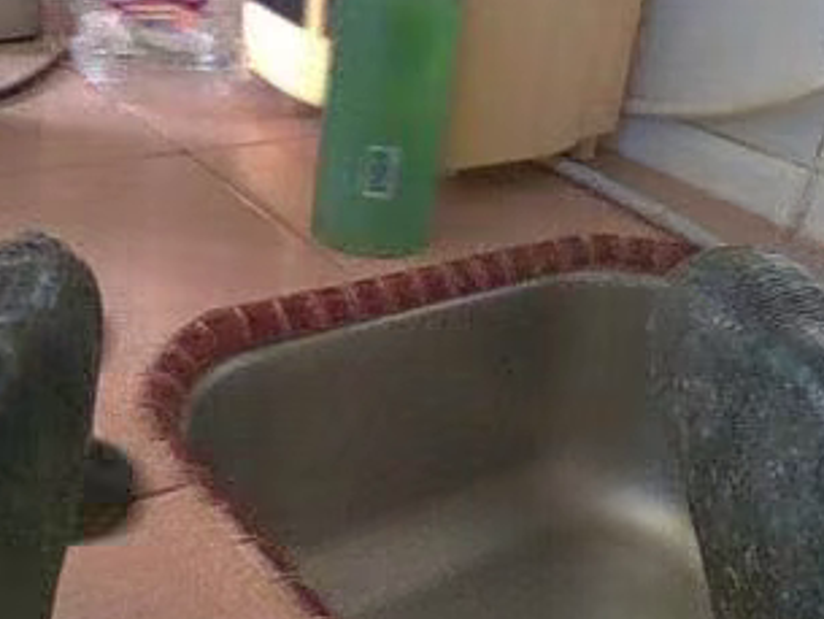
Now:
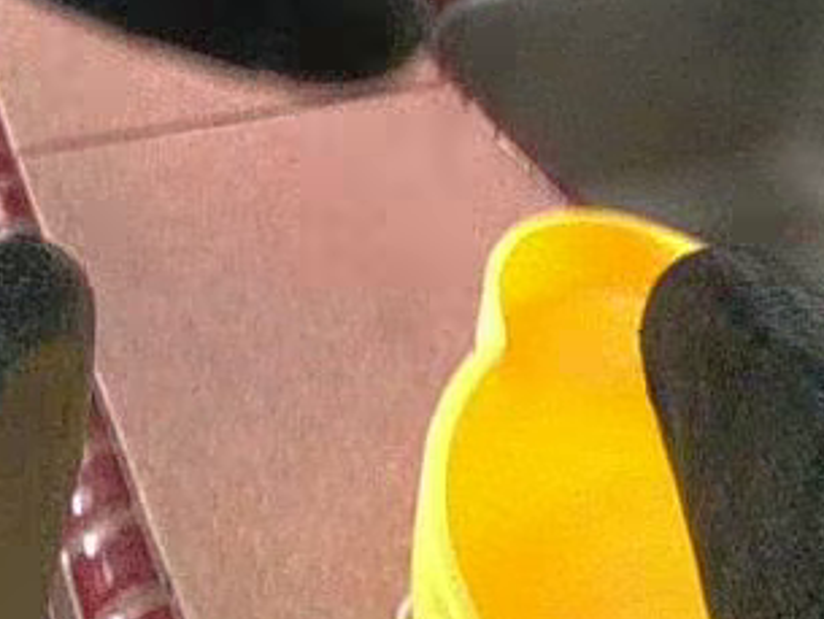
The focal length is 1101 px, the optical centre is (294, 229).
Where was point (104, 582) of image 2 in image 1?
out of view
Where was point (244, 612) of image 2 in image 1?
out of view
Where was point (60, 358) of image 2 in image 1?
on the gripper
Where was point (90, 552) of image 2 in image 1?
out of view
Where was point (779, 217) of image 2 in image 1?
[554, 533]
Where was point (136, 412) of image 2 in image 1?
out of view
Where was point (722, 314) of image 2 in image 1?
on the gripper
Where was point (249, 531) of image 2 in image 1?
out of view
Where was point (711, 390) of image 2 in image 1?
on the gripper
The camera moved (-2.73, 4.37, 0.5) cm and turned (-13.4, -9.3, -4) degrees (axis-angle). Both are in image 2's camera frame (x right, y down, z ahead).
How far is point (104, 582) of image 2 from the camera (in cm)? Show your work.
Match in image 1: out of view, so can't triangulate
Estimated depth ~ 21.4 cm
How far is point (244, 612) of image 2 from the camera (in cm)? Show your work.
Match in image 1: out of view, so can't triangulate
Estimated depth ~ 20.9 cm
